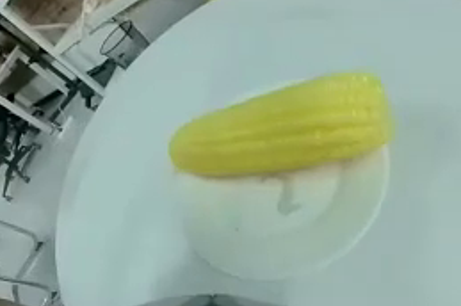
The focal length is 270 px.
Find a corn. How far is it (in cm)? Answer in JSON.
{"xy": [282, 127], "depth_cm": 15.5}
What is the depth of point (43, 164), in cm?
249.3
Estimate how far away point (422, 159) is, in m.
0.148
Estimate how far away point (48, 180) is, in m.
2.259
